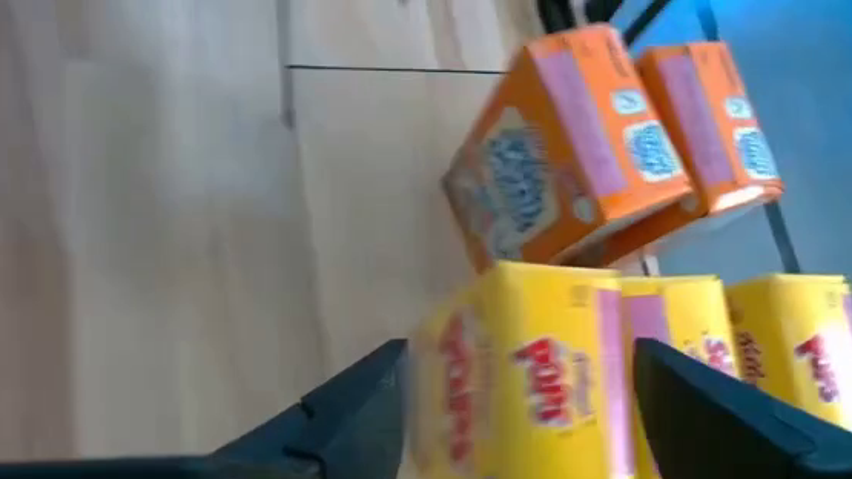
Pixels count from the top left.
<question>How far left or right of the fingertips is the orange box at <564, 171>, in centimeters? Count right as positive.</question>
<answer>1.8</answer>
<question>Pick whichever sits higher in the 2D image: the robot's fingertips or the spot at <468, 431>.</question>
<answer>the robot's fingertips</answer>
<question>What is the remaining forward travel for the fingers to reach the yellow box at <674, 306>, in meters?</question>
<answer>0.053</answer>
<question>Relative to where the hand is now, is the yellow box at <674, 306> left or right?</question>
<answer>right</answer>
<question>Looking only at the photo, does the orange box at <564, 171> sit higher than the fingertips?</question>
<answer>yes</answer>
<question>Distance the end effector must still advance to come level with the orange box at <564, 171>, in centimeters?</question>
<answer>8.2</answer>
